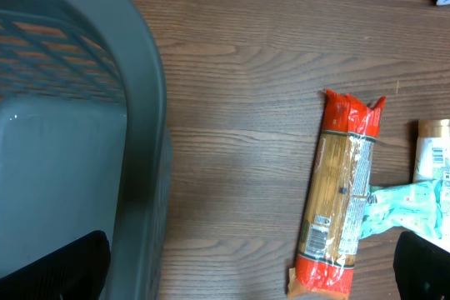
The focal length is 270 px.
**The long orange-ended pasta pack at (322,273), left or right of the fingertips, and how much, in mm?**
right: 104

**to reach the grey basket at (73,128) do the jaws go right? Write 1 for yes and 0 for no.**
0

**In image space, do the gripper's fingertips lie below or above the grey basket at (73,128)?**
below

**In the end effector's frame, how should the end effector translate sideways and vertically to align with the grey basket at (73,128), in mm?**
left: 234; down: 60

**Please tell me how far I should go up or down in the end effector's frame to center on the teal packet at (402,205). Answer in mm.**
down: 169

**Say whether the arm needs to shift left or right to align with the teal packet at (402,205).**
right

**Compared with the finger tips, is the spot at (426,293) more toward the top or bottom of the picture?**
bottom

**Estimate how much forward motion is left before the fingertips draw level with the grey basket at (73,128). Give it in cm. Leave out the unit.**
26.6

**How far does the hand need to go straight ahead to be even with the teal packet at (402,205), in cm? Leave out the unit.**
24.4

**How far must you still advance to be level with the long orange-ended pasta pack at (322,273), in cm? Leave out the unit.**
19.2

